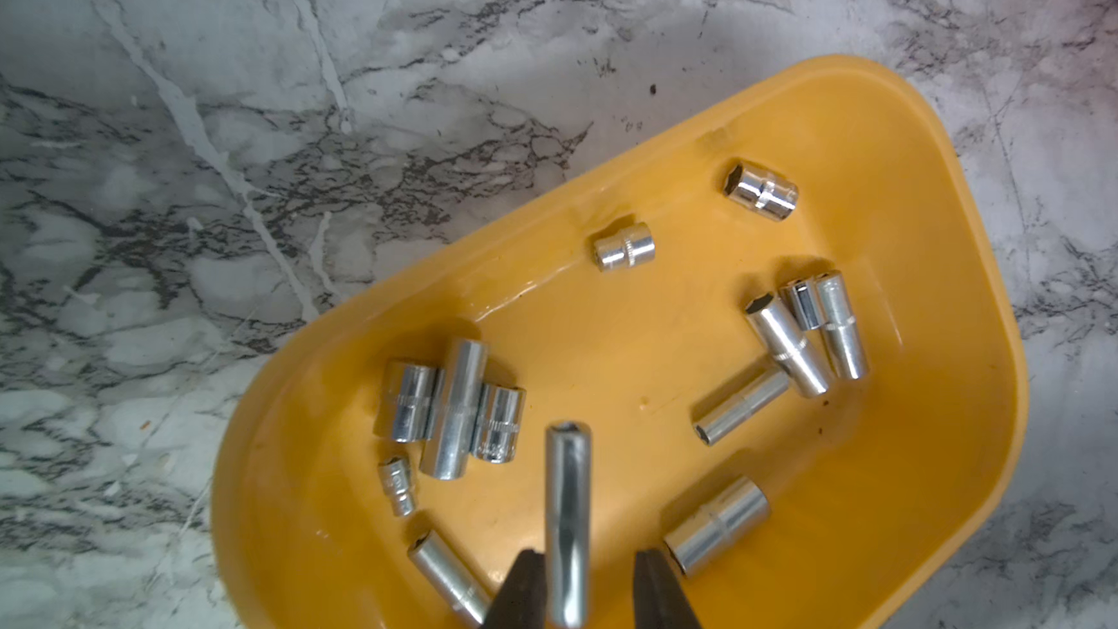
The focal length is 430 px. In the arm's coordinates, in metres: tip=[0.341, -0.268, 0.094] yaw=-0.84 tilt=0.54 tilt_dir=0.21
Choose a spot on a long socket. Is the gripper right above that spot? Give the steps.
Long socket: at (567, 520)
Where the gripper would land: (567, 544)
Offset right in the picture ≈ 0.000 m
Offset up in the picture ≈ 0.006 m
Picture right, in the arm's axes = (cos(yaw), sin(yaw)) = (cos(-0.84), sin(-0.84)) = (0.667, -0.745)
Picture up, in the arm's axes = (-sin(yaw), cos(yaw)) = (0.745, 0.667)
Move = offset right × picture right + offset up × picture up = 0.000 × (0.667, -0.745) + 0.006 × (0.745, 0.667) = (0.004, 0.004) m
New position = tip + move = (0.341, -0.268) + (0.004, 0.004) = (0.345, -0.264) m
Length of the move = √(0.004² + 0.004²) = 0.006 m
Lined up (within 0.02 m)? 0.006 < 0.02, so yes
